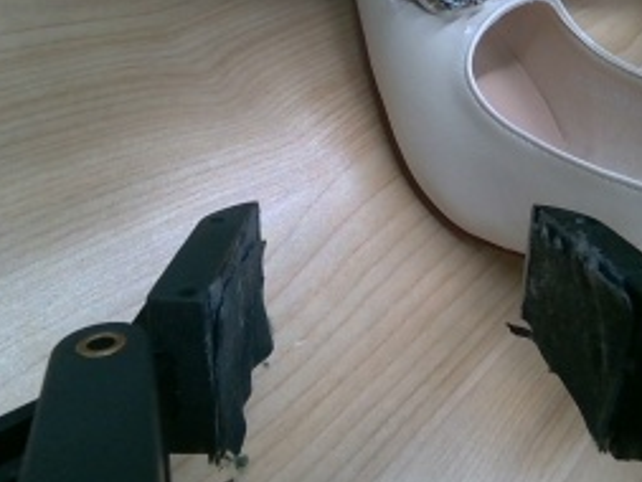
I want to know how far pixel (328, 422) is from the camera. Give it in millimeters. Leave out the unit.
146
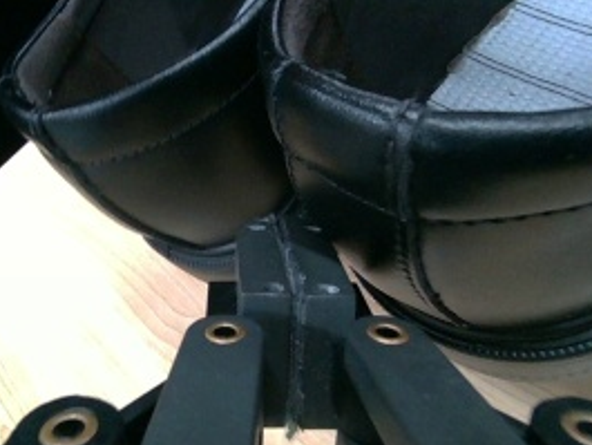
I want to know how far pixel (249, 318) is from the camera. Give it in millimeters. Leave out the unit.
75
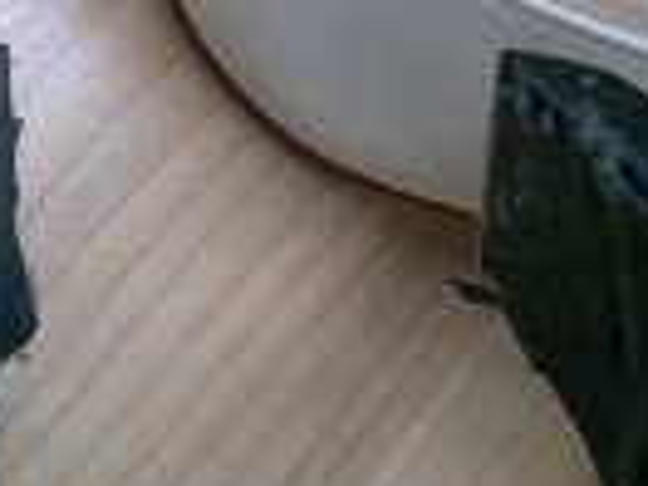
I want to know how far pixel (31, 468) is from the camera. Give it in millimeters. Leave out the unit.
133
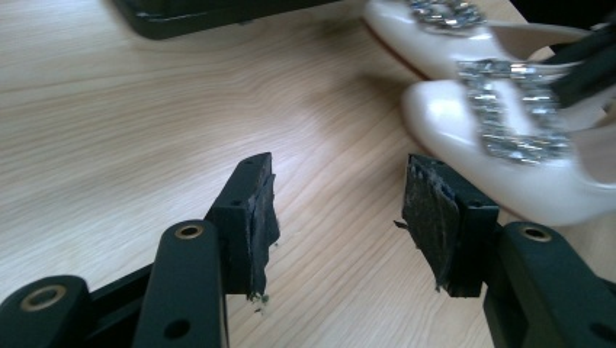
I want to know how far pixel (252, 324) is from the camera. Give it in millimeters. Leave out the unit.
136
